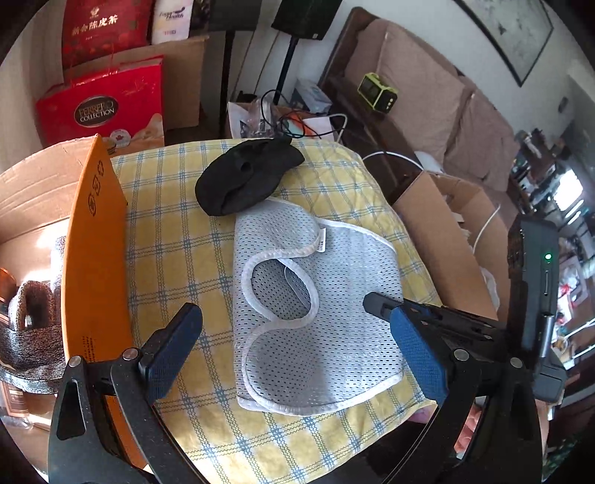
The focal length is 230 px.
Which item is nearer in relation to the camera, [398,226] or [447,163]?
[398,226]

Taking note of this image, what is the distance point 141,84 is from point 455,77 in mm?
1240

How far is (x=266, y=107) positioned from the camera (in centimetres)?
55.5

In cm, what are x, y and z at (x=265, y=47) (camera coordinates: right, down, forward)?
(-11.3, -72.7, 64.1)

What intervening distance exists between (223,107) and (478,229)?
2.873 feet

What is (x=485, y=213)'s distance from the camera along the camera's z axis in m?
0.39

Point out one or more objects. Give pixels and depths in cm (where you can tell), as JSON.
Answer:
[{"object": "orange box", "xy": [93, 260]}, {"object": "black cloth", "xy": [245, 182], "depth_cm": 22.5}]

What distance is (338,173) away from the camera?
32.4 cm

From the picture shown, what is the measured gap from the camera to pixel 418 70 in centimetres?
61.2

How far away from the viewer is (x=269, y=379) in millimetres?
127

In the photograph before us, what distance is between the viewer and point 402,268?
0.27 metres

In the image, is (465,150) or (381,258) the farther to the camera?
(465,150)

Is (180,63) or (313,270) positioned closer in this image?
(313,270)

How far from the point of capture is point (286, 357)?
0.473 feet

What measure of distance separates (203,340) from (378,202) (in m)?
0.28

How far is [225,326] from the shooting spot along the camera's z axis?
6.94 inches

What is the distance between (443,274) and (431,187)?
0.430 feet

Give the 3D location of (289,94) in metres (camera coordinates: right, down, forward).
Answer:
(-0.026, -0.661, 0.893)
